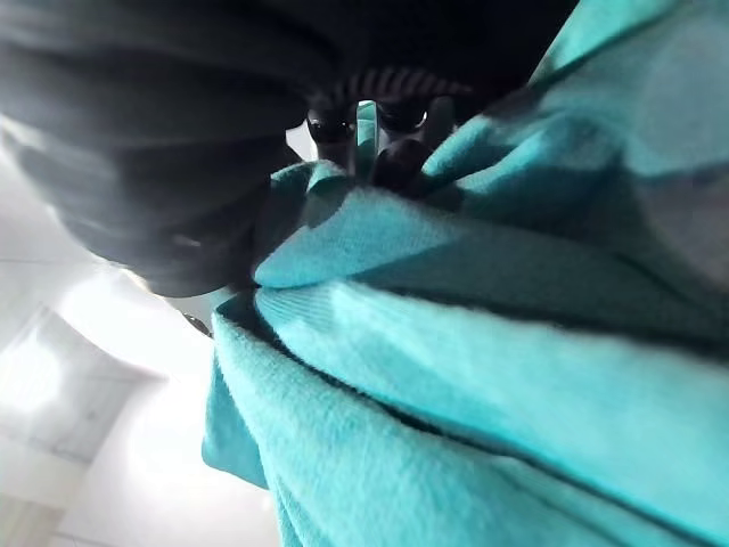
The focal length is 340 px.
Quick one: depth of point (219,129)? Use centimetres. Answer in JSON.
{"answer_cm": 5.1}
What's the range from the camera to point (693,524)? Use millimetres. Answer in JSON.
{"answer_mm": 31}
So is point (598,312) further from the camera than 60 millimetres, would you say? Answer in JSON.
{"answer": false}
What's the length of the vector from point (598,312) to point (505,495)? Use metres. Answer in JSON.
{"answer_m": 0.025}
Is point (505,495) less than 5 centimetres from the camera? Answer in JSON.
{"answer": true}
